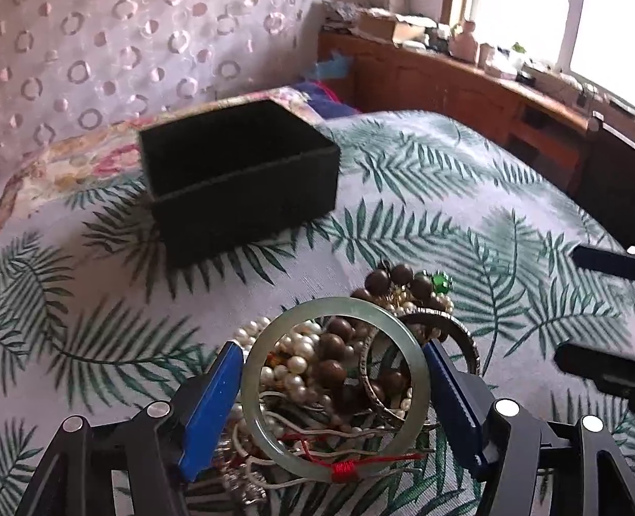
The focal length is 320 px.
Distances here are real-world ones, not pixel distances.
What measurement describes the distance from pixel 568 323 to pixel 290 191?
223 mm

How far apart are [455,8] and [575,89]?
2.973ft

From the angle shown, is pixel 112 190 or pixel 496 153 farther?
pixel 496 153

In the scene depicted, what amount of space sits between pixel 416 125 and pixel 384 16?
4.959ft

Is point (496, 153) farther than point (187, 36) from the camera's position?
No

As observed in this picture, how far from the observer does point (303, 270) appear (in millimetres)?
205

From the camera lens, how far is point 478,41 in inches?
46.42

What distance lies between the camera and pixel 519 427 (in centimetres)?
5.8

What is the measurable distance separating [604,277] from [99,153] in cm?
138.3

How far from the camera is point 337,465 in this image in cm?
9.2

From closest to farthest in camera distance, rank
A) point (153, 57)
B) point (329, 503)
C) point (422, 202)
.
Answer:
point (329, 503)
point (422, 202)
point (153, 57)

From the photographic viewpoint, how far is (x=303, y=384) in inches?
5.18

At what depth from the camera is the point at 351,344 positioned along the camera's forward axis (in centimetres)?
14.6

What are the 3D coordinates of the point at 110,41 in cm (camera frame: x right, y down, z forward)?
(-120.1, -123.7, 120.6)

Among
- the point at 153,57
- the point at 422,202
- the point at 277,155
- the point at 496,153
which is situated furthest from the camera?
the point at 153,57

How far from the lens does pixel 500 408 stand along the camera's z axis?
0.067 meters

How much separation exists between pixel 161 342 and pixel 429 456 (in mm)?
155

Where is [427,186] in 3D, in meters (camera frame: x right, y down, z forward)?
(0.103, -0.067, 0.282)

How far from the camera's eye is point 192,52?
5.074ft

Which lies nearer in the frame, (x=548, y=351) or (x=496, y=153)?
(x=548, y=351)

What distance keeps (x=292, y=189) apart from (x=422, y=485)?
18.6 centimetres

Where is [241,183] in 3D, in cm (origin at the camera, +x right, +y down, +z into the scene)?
(-4.5, -4.4, 18.0)

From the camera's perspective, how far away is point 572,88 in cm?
95.2
